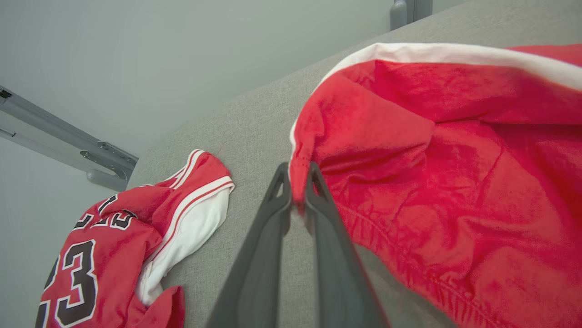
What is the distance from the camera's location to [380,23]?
0.56 metres

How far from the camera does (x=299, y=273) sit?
0.19 m

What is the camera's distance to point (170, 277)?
23.1 cm

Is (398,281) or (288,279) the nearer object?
(398,281)

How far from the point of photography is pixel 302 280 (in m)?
0.18

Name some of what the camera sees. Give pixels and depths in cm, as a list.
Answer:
- garment [454,182]: 15.9 cm

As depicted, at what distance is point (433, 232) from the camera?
14.8cm

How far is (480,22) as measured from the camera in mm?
255

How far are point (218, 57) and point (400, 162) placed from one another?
554mm

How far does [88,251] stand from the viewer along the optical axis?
0.726 feet

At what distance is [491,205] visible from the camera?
144 millimetres

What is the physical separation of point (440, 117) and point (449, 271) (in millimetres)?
106

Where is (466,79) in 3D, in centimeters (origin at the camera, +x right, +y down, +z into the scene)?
(11.5, -5.1, 14.2)

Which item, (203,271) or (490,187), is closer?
(490,187)

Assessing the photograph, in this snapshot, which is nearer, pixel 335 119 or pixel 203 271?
pixel 335 119

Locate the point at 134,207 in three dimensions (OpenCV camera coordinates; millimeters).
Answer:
(-179, 57, 250)

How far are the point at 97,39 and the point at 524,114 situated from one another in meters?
0.73

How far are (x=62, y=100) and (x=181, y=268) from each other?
679 mm
